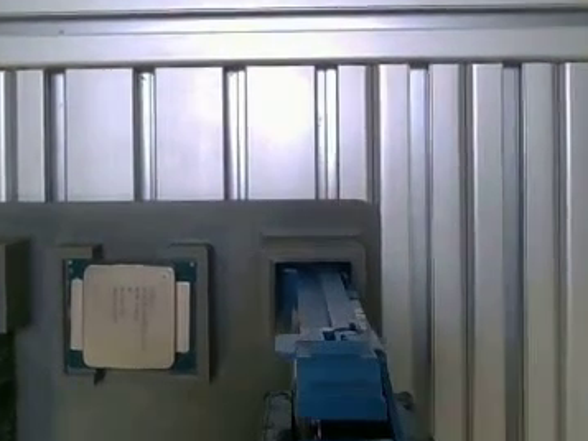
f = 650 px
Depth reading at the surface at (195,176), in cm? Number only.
27.8
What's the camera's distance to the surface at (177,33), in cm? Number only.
27.4
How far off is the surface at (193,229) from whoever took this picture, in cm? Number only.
27.6
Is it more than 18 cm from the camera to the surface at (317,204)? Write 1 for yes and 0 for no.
1
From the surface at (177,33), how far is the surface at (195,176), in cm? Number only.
6.3
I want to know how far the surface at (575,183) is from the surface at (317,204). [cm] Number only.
11.1
